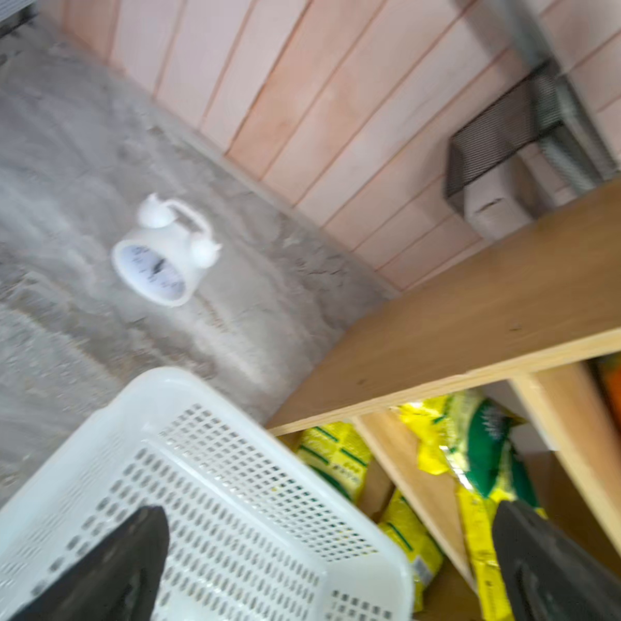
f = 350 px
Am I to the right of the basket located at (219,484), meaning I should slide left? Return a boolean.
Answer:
True
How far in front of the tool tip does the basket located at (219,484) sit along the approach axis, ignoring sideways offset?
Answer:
194mm.
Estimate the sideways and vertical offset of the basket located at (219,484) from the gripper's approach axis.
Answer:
Left by 121mm and down by 231mm.
